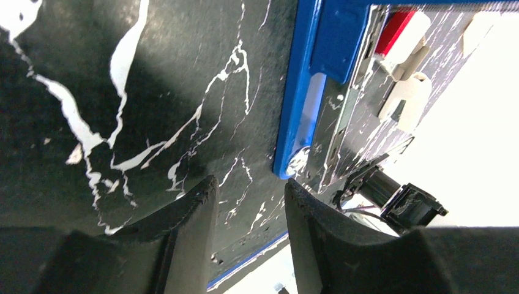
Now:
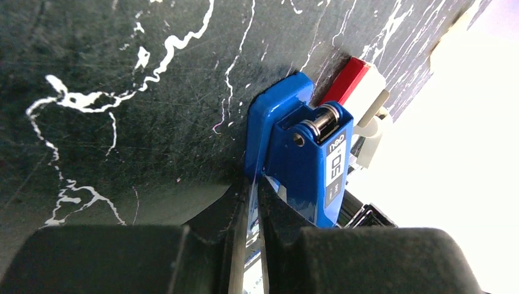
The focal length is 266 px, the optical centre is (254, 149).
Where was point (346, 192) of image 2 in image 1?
[381, 173]
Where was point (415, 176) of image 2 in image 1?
[453, 166]
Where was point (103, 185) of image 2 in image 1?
[250, 56]
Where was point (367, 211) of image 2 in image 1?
[406, 190]
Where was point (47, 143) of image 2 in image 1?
[242, 4]
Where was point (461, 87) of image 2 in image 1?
[498, 73]
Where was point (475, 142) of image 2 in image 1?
[516, 127]
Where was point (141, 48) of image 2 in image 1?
out of view
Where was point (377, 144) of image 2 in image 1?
[417, 106]
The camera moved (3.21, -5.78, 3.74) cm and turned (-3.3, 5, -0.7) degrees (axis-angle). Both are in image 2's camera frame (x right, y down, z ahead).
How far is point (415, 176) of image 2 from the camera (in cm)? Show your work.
In image 1: (453, 166)
Lens distortion: small
With the camera's turn undone = (453, 166) rotated by (3.3, -5, 0.7) degrees = (418, 152)
Shift in y = 152 - 176 = -24 px
Pixels from centre = 152 - 149 = 3 px
Depth = (focal length · move down - pixels from centre · move ahead) / shift = (266 · (-5.78) - 3 · 3.74) / (-24) = (-1537.48 - 11.22) / (-24) = -1548.7 / (-24) = 64.5 cm
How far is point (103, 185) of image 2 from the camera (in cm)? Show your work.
In image 1: (250, 56)
Lens distortion: small
With the camera's turn undone = (250, 56) rotated by (3.3, -5, 0.7) degrees = (228, 38)
Shift in y = 38 - 185 = -147 px
Pixels from centre = 38 - 149 = -111 px
Depth = (focal length · move down - pixels from centre · move ahead) / shift = (266 · (-5.78) - (-111) · 3.74) / (-147) = (-1537.48 - (-415.14)) / (-147) = -1122.34 / (-147) = 7.6 cm
